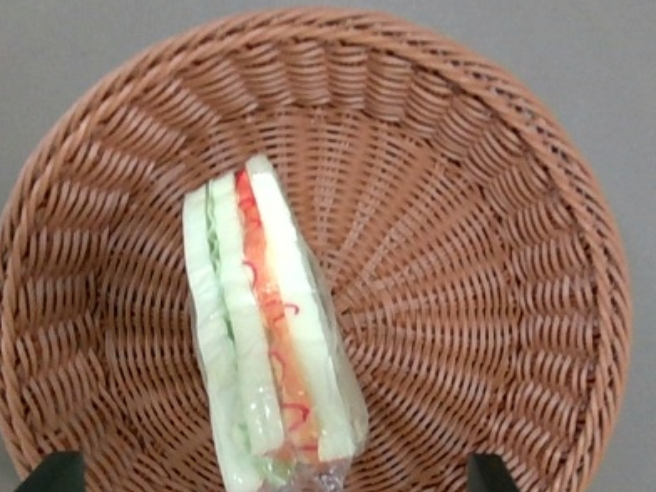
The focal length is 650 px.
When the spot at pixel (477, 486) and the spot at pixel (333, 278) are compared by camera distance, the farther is the spot at pixel (333, 278).
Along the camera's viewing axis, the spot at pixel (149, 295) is 32.8cm out.
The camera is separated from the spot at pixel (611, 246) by 28.7cm.
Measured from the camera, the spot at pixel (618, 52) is 34.0cm away.
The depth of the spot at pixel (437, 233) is 32.6cm.
